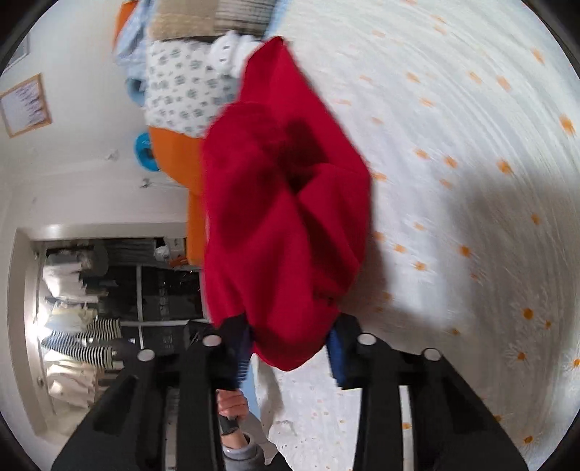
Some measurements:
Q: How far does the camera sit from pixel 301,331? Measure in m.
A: The depth is 0.10 m.
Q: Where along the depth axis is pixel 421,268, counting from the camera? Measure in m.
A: 0.12 m or so.
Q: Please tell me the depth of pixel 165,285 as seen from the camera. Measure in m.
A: Its depth is about 2.56 m.
